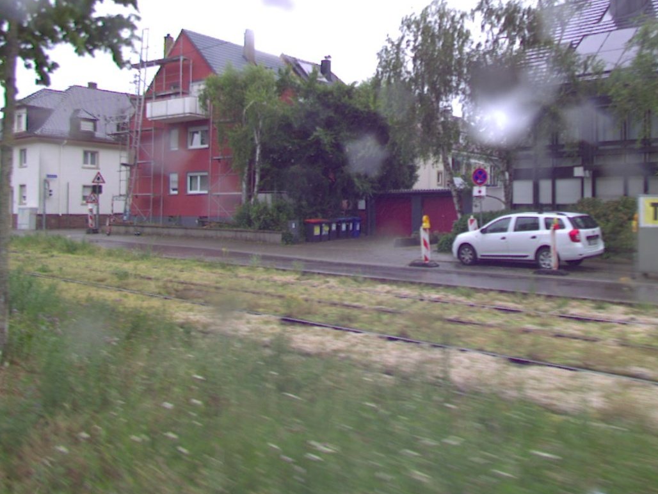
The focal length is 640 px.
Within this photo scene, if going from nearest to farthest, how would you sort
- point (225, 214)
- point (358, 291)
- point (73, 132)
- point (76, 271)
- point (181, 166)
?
point (358, 291), point (76, 271), point (225, 214), point (181, 166), point (73, 132)

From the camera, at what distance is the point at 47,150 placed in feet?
163

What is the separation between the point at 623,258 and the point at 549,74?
21.7ft

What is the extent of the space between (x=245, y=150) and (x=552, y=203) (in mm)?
13664

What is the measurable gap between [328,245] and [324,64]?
72.9 ft

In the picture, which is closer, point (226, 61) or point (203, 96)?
point (203, 96)

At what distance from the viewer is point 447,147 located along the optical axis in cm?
2260

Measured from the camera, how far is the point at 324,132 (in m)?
30.6

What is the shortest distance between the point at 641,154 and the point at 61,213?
42705 mm

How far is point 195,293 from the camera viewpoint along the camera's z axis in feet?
40.3

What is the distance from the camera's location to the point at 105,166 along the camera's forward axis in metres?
53.5

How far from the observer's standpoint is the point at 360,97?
1300 inches

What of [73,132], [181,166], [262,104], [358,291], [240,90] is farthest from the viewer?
[73,132]

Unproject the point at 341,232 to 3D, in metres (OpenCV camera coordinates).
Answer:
(0.66, -0.73, 31.93)

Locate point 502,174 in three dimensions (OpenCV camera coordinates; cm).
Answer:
(619, -248, 2214)

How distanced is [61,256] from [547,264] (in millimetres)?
16843

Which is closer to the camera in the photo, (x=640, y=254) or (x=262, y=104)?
(x=640, y=254)

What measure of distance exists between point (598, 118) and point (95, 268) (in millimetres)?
18449

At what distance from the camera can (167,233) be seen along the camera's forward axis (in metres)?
36.8

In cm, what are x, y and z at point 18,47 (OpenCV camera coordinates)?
(-277, -175, 591)

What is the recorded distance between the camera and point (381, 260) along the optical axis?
2191 cm

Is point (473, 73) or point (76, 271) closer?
point (76, 271)

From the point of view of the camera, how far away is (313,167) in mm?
31976
